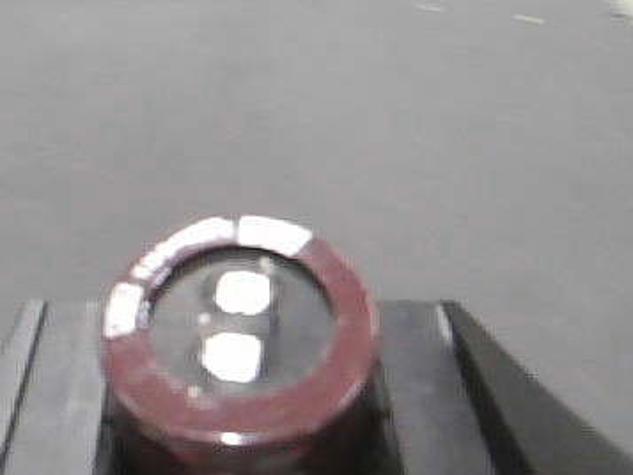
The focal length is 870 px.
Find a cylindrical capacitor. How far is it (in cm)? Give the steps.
Position in the image: (238, 328)
Opposite edges: (112, 398), (367, 398)
Apparent size = 367 − 112 = 255 px
Actual size ≈ 2.6 cm
Depth = focal length × actual size ÷ apparent size = 870 × 2.6 ÷ 255 = 8.9 cm
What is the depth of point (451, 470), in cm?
8.2
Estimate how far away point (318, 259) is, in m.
0.10
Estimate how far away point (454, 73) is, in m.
0.74
